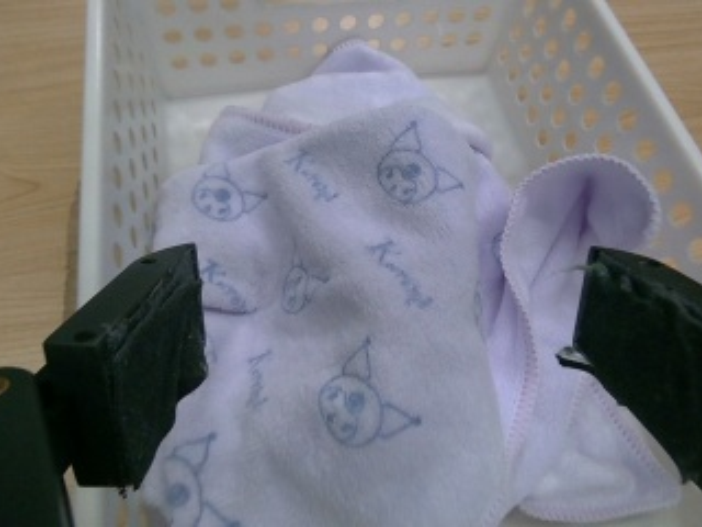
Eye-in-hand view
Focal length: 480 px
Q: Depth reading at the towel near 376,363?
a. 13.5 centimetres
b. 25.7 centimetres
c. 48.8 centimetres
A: a
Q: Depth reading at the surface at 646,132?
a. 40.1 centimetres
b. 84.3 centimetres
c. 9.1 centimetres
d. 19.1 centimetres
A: d
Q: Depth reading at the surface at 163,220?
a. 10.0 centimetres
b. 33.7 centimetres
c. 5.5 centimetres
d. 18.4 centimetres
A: d
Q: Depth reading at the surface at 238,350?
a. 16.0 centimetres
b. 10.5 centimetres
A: a
